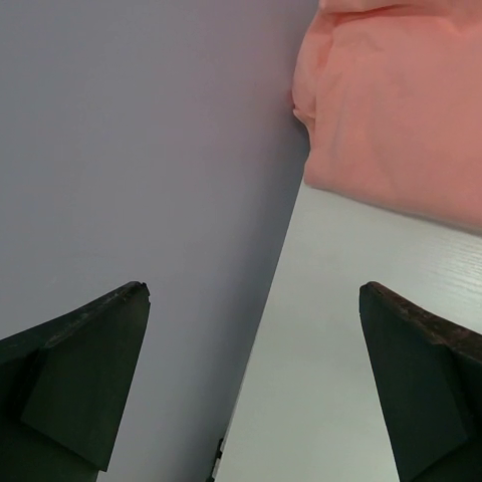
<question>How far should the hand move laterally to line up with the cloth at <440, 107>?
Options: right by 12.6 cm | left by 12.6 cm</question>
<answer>right by 12.6 cm</answer>
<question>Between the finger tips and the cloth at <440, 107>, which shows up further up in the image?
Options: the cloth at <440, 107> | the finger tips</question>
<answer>the cloth at <440, 107></answer>
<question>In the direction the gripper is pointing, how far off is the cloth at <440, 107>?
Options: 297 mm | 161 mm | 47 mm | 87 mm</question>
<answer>161 mm</answer>
